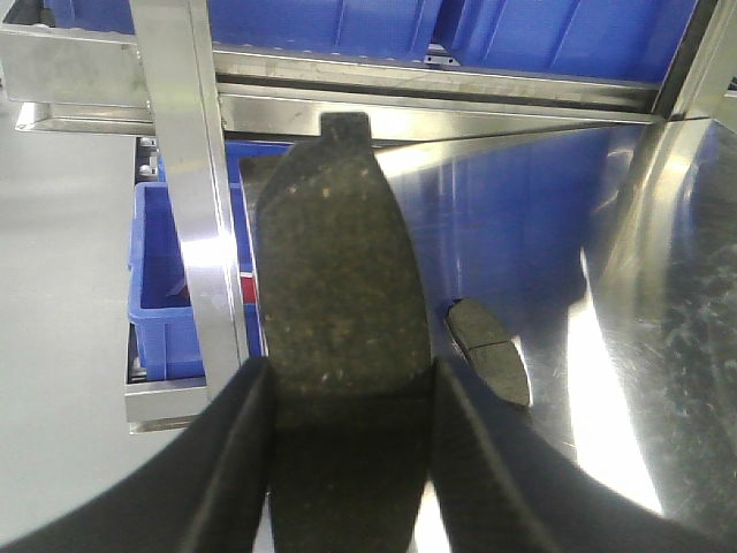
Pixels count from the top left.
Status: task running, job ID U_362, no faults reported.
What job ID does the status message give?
The job ID is U_362.
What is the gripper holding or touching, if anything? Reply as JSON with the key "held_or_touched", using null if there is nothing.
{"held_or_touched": "long dark object with a narrow tip"}
Where along the depth axis is the spot at pixel column 135, row 482, counting from the camera (millimeters)?
It's about 74 millimeters away.
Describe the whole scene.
A long dark object fills the middle of the view, with dark gripper fingers on either side of it near the bottom. Behind it is a shiny metal surface with a smaller dark item lying on it. Blue containers and metal framework are visible at the top and left, above a plain grey floor.
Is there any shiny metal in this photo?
Yes, there is.
